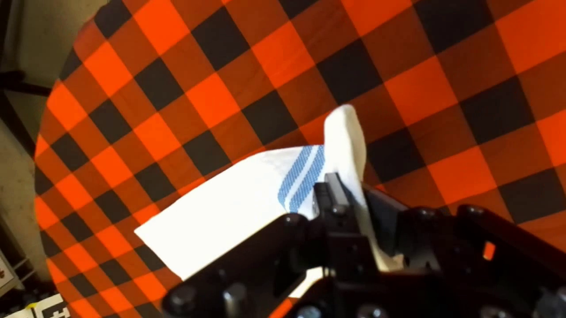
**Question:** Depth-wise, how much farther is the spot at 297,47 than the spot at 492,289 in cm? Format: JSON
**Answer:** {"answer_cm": 19.3}

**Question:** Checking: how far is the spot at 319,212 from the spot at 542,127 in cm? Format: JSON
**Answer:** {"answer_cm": 21.4}

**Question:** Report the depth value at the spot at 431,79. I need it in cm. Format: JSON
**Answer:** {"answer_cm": 25.3}

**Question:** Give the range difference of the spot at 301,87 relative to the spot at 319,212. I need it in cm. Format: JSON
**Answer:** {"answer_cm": 14.3}

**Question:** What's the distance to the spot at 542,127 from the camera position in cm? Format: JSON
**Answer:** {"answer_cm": 24.6}

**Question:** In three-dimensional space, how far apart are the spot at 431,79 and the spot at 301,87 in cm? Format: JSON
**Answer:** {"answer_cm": 10.4}

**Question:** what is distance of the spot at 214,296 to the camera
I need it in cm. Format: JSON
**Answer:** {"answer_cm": 8.4}

